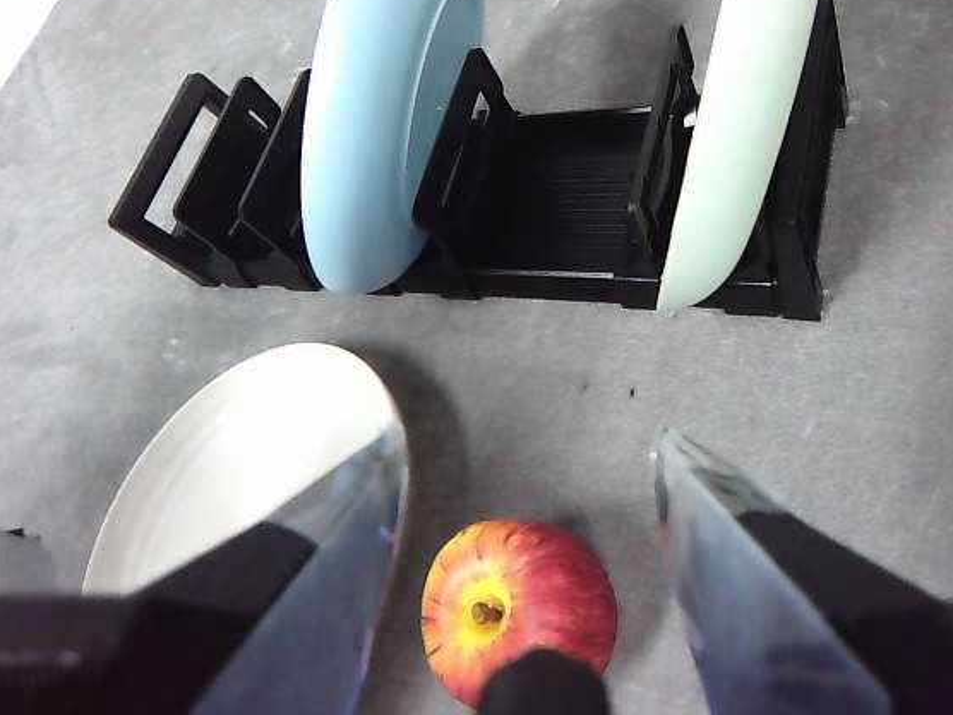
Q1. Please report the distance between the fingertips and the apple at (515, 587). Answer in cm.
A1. About 15.9 cm from the apple at (515, 587).

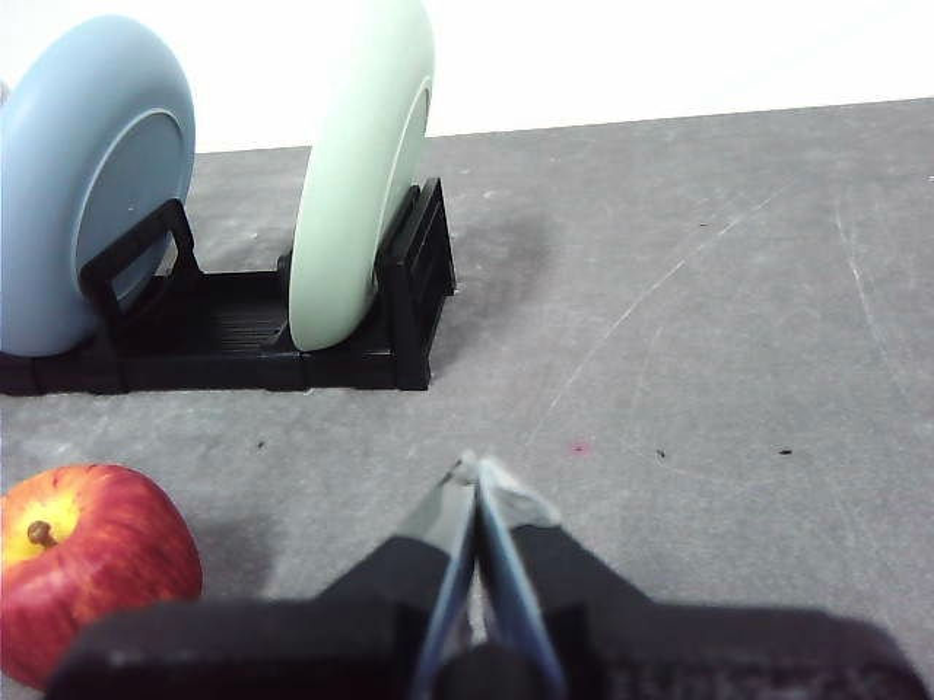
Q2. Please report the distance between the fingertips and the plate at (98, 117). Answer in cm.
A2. About 28.8 cm from the plate at (98, 117).

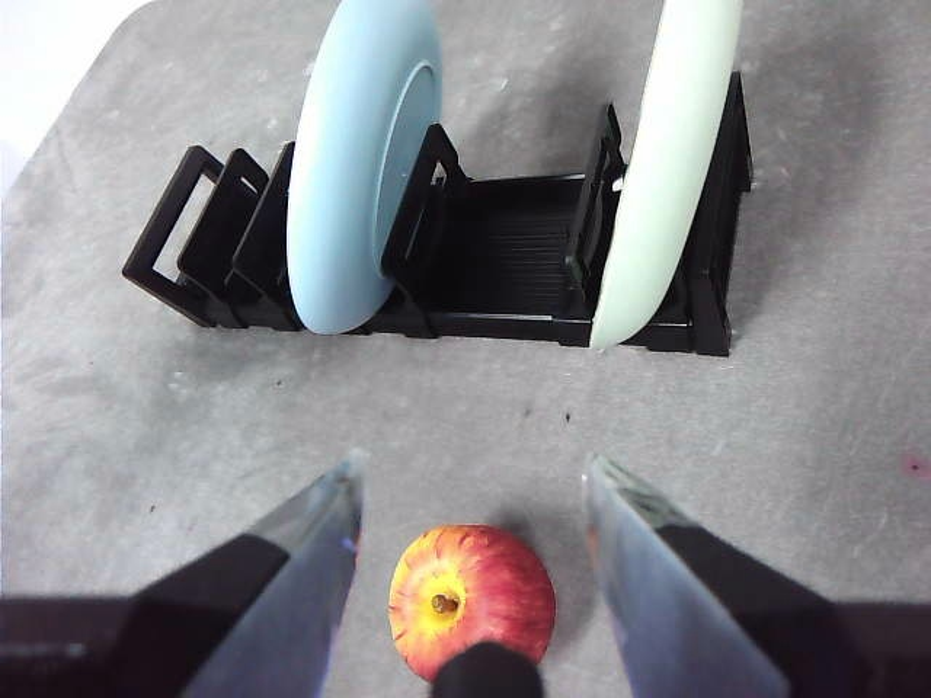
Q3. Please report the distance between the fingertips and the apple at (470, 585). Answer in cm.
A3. About 15.7 cm from the apple at (470, 585).

